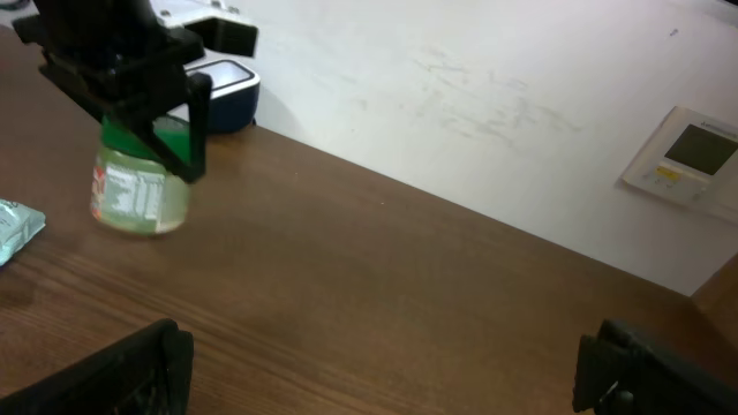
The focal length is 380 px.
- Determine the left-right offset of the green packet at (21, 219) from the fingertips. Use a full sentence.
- The left/right displacement of the green packet at (21, 219) relative to the tool tip is 24.9 cm to the left.
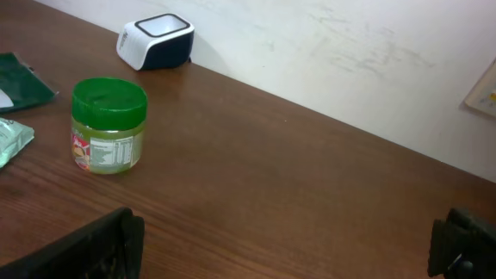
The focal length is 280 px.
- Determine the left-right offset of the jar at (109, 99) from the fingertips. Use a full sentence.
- The left/right displacement of the jar at (109, 99) relative to the tool tip is 15.8 cm to the left.
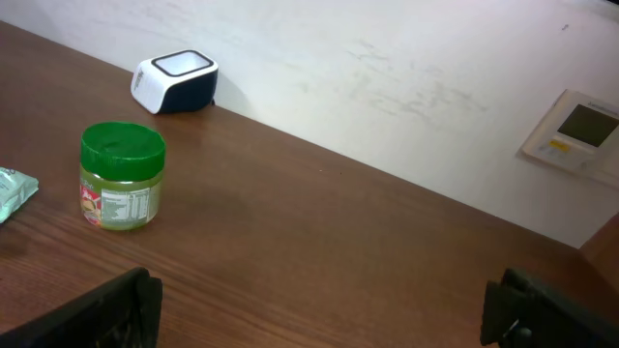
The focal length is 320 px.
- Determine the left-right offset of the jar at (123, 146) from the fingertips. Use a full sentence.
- The left/right displacement of the jar at (123, 146) relative to the tool tip is 15.8 cm to the left.
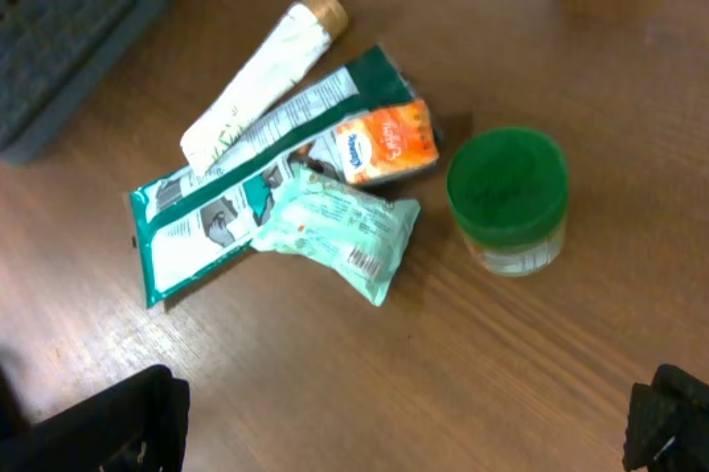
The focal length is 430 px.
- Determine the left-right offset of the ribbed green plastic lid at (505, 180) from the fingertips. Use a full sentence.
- The left/right displacement of the ribbed green plastic lid at (505, 180) relative to the tool tip is 6.5 cm to the right.
